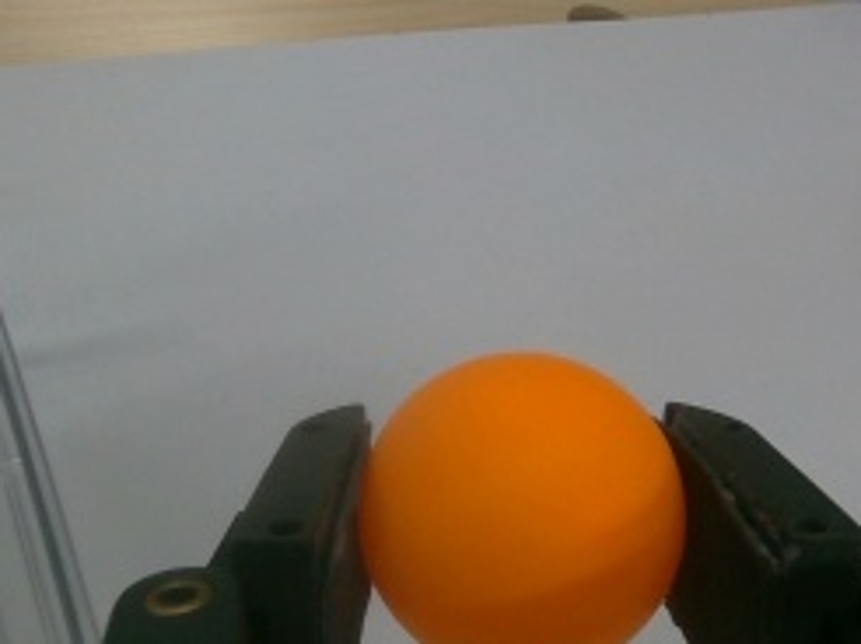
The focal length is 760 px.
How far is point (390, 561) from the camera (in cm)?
8.4
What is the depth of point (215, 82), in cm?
28.1
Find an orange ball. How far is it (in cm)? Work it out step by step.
Pixel: (519, 509)
Edges: (408, 629), (636, 401)
Size in pixels = √((636 - 408)² + (629 - 401)²) = 322 px
Real size ≈ 3.6 cm
Depth = focal length · real size / size in pixels = 760 · 3.6 / 322 = 8.5 cm
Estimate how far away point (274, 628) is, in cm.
7.3
